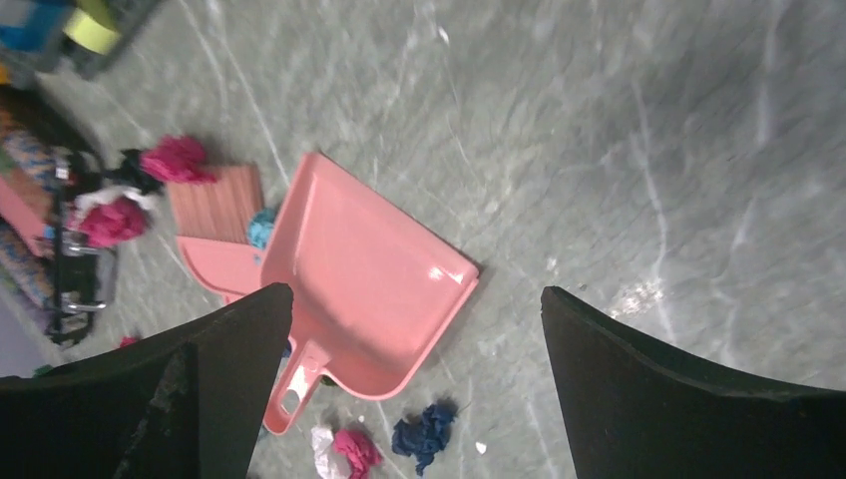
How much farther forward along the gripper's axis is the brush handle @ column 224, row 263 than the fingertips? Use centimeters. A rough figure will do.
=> I'd say 14 cm.
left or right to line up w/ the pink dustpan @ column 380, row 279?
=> Left.
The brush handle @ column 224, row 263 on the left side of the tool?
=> yes
